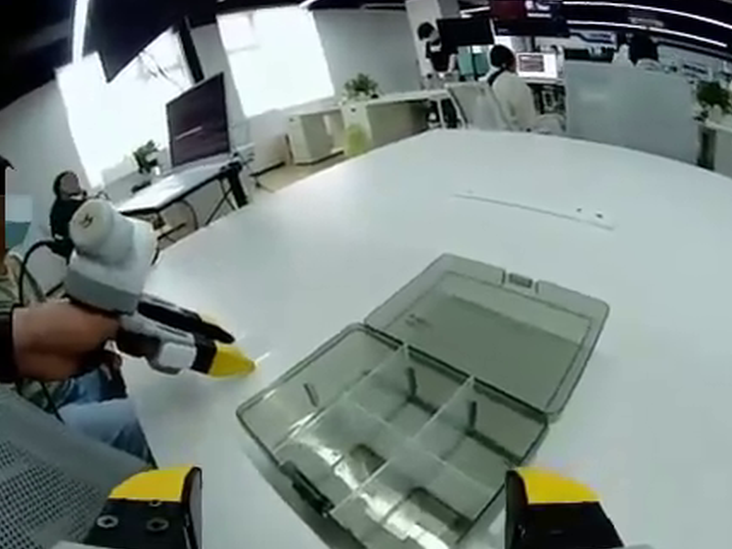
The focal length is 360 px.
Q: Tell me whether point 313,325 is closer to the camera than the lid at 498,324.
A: No.
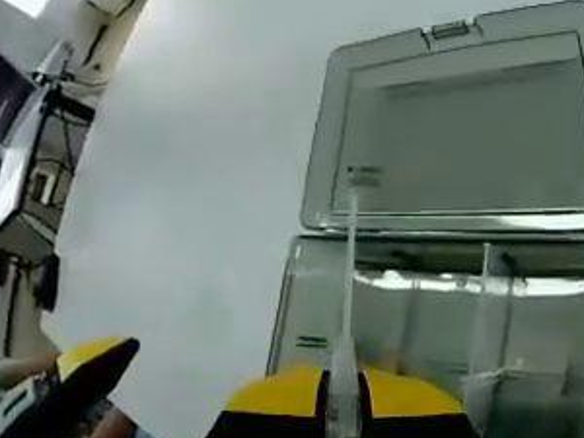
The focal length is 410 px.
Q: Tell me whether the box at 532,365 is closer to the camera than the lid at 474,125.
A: Yes.
